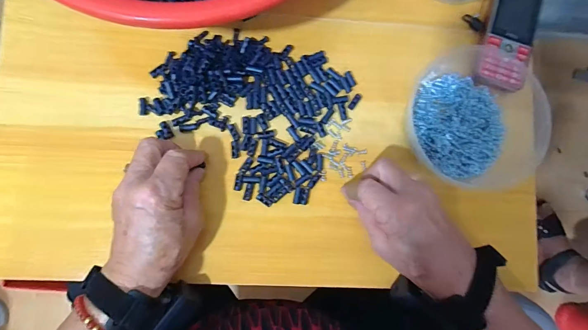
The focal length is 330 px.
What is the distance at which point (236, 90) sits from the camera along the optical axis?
0.356 m

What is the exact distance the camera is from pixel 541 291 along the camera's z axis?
902 millimetres

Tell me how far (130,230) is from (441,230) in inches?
10.50

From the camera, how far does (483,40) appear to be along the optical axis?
1.268ft

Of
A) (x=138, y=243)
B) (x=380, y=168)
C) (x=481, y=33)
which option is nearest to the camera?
(x=138, y=243)

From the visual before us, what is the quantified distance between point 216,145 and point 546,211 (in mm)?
951

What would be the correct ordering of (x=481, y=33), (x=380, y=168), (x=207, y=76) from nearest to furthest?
(x=380, y=168)
(x=207, y=76)
(x=481, y=33)

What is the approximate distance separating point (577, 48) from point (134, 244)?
1267mm

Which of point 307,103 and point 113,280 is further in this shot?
point 307,103

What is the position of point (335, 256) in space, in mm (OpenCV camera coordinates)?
(45, 101, 364)

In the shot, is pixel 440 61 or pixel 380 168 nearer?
pixel 380 168

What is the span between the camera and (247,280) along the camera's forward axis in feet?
1.151

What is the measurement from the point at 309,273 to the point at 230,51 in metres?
0.257

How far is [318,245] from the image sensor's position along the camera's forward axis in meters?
0.363

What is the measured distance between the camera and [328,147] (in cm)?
36.7

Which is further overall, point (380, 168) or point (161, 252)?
point (380, 168)

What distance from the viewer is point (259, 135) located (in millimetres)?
359

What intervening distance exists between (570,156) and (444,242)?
97.7 centimetres

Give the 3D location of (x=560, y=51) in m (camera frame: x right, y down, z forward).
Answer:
(0.819, -0.348, 1.014)

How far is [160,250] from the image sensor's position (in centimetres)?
27.9

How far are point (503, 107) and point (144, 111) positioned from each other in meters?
0.417

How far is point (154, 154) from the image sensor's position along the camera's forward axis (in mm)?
300

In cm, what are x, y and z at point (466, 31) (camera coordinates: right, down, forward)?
(20.5, -15.8, 39.2)
